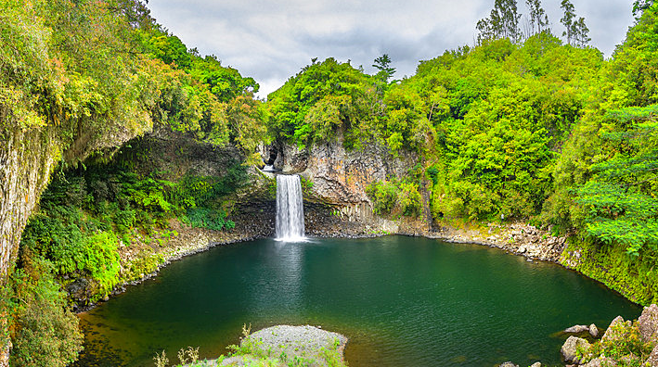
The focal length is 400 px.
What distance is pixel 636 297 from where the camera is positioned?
1623cm

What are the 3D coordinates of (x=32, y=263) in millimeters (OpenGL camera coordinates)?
(-9037, -2449, -11938)

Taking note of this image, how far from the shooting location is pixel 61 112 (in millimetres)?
10878

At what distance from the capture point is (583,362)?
35.8 ft

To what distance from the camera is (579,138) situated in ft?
67.4

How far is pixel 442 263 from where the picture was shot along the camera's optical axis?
941 inches

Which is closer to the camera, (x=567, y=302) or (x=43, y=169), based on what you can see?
(x=43, y=169)

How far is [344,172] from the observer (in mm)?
34377

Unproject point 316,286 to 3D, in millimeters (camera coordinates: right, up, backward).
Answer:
(-630, -4915, -18828)

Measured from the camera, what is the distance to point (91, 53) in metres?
11.2

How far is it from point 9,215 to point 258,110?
23.5 meters

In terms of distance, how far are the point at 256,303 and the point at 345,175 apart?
63.6ft

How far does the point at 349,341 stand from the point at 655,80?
16801 millimetres

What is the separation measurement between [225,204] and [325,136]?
393 inches

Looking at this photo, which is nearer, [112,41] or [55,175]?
[112,41]

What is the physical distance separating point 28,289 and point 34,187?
2749 millimetres

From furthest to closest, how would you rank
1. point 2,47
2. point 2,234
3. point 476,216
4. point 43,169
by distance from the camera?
point 476,216 > point 43,169 > point 2,234 > point 2,47

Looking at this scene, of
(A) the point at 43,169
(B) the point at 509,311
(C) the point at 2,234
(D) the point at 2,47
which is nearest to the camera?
(D) the point at 2,47

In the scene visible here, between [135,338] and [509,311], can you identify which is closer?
[135,338]

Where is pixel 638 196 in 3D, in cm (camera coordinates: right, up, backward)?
(802, -37, -1063)

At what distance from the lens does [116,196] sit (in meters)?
22.0

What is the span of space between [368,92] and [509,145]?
1213 centimetres

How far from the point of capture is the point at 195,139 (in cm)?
2605
